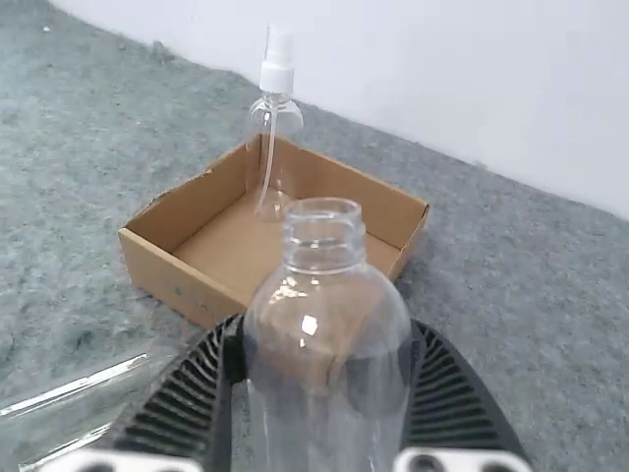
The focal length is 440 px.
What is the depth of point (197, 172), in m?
0.401
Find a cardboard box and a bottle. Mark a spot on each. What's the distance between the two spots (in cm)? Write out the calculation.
Cardboard box: pixel (198, 248), depth: about 33.8 cm
Bottle: pixel (328, 322), depth: about 10.5 cm
Offset across the image: about 9.8 cm
Depth offset = 33.8 - 10.5 = 23.3 cm
Total distance = sqrt(offset across the image^2 + depth offset^2) = sqrt(9.8^2 + 23.3^2) = 25.3 cm
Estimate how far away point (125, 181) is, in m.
0.379
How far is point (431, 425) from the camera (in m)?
0.087
